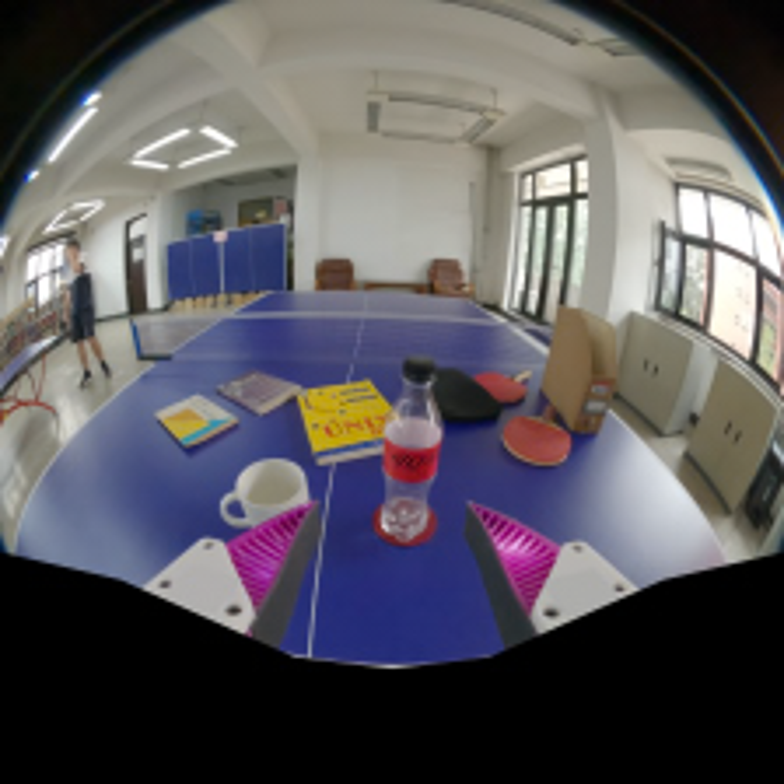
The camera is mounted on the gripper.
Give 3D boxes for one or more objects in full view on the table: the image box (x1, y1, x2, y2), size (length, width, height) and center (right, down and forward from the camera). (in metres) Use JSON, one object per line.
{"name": "white mug", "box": [220, 458, 308, 528], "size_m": [0.111, 0.102, 0.096], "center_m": [-0.154, 0.151, 0.349]}

